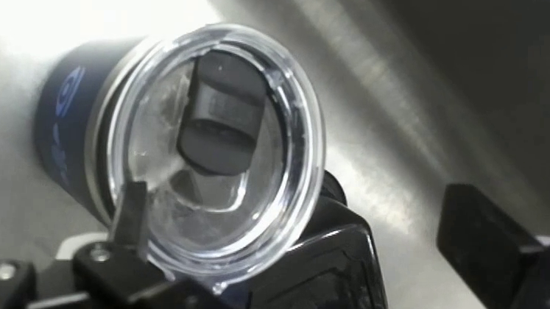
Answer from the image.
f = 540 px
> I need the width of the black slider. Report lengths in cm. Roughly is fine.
3 cm
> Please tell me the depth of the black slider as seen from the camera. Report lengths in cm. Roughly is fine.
18 cm
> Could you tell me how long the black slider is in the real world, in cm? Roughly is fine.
4 cm
